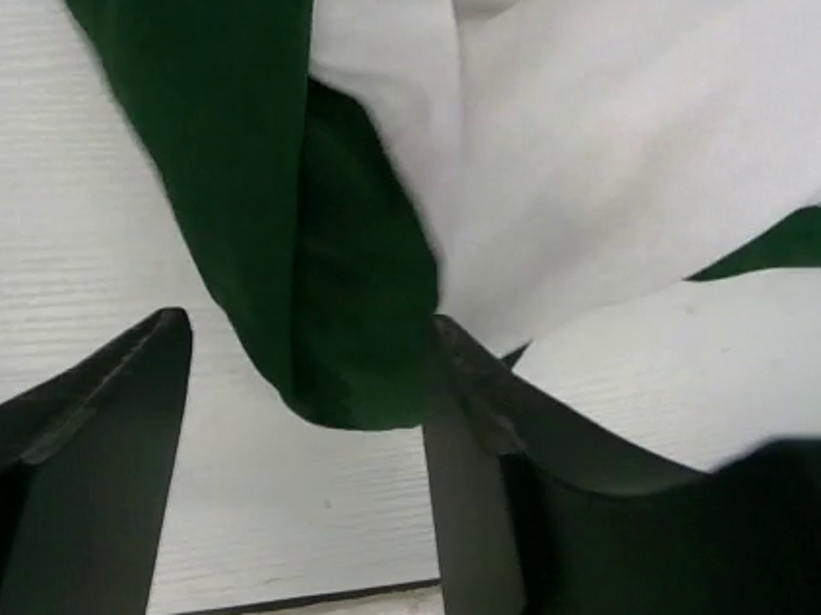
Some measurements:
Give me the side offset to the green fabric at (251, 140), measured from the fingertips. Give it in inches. Left 0.5 in
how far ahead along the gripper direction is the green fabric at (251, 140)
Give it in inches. 2.2 in
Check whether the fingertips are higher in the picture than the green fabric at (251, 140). No
